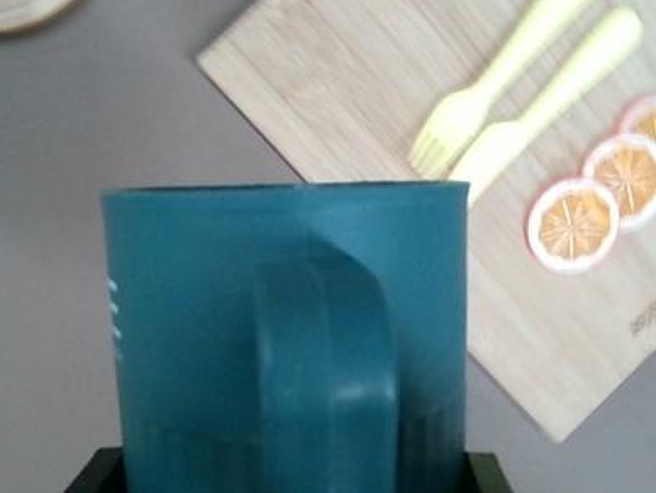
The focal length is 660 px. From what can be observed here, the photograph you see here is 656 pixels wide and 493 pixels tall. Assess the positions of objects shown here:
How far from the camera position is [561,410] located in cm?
42.5

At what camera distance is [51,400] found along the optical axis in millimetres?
376

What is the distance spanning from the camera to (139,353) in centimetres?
11.8

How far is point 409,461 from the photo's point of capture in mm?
115

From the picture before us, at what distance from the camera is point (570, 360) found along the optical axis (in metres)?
0.418

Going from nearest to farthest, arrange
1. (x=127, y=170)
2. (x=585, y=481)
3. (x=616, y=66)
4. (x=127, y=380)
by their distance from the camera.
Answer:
(x=127, y=380), (x=127, y=170), (x=616, y=66), (x=585, y=481)

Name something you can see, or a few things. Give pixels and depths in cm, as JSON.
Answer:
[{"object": "cutting board", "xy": [383, 24], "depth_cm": 35.9}, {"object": "cup", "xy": [216, 397], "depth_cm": 11.0}]

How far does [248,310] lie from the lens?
0.106 metres

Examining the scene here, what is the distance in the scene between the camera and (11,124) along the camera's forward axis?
1.144 ft

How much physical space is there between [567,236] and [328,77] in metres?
0.173

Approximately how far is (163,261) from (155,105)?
0.271 metres

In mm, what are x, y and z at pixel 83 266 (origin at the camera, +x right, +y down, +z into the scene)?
(-136, 11, 367)

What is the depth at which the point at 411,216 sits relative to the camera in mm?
110

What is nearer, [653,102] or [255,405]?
[255,405]

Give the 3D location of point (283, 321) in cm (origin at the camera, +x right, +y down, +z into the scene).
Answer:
(-0.6, 1.1, 9.4)

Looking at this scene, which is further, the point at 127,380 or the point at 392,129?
the point at 392,129

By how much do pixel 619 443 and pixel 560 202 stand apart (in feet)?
0.605

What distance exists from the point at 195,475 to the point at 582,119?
1.132 ft
